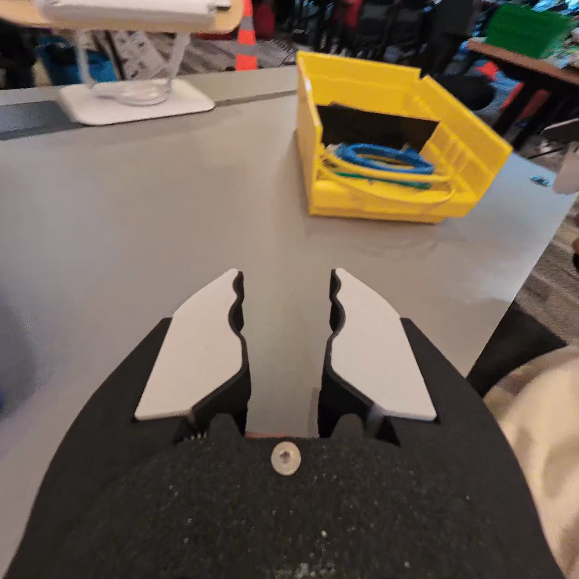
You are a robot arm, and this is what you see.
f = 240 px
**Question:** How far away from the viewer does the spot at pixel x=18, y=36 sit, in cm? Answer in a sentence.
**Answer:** From the lens, the spot at pixel x=18, y=36 is about 106.5 centimetres away.

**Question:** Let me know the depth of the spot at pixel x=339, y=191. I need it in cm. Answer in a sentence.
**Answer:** In this image, the depth of the spot at pixel x=339, y=191 is roughly 27.1 centimetres.

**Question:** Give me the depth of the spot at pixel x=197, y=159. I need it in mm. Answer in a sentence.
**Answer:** The distance from the camera to the spot at pixel x=197, y=159 is 359 millimetres.

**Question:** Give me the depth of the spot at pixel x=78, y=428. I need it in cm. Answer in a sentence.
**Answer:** The spot at pixel x=78, y=428 appears at a camera distance of 5.8 centimetres.

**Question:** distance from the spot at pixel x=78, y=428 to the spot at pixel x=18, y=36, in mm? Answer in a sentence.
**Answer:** Measured point to point, the spot at pixel x=78, y=428 and the spot at pixel x=18, y=36 are 1904 millimetres apart.

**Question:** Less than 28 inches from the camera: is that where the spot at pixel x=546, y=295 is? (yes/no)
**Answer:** No

